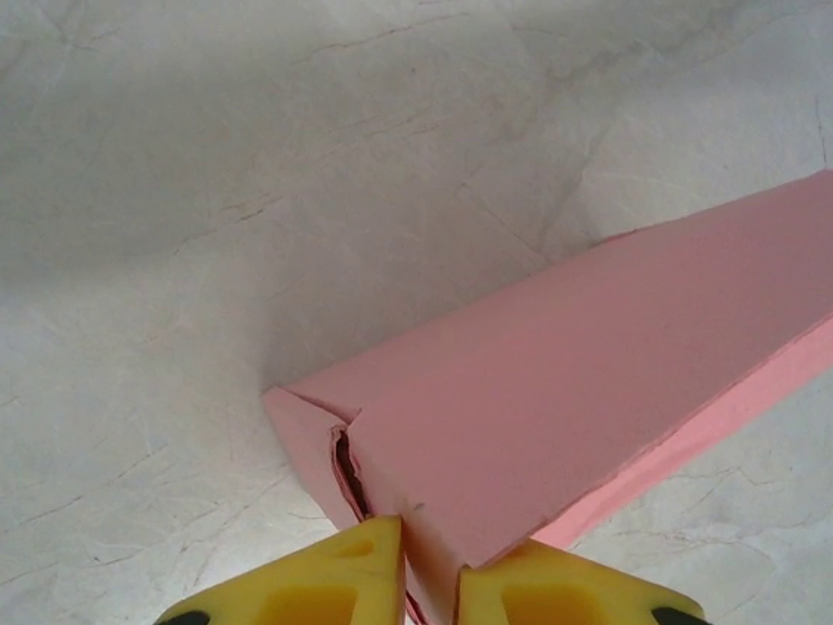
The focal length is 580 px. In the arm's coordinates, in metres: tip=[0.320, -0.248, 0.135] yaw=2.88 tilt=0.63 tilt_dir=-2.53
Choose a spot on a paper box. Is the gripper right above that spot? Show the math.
Paper box: at (606, 358)
Spot straight below the gripper: (427, 551)
Gap right in the picture ≈ 0.036 m
Gap up in the picture ≈ 0.030 m
Picture right, in the arm's axes = (cos(yaw), sin(yaw)) = (cos(2.88), sin(2.88)) = (-0.966, 0.259)
Picture up, in the arm's axes = (-sin(yaw), cos(yaw)) = (-0.259, -0.966)
Move = gap right × picture right + gap up × picture up = 0.036 × (-0.966, 0.259) + 0.030 × (-0.259, -0.966) = (-0.043, -0.020) m
New position = tip + move = (0.320, -0.248) + (-0.043, -0.020) = (0.277, -0.268) m
Length of the move = √((-0.043)² + (-0.020)²) = 0.047 m
Lined up (within 0.02 m)? 0.047 ≥ 0.02, so no
